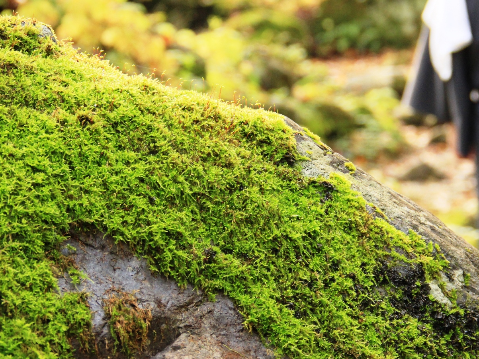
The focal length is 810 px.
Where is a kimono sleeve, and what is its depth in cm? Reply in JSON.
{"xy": [442, 93], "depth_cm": 268.2}
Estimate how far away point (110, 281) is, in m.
1.089
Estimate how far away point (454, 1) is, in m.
2.451
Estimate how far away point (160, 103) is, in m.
1.183
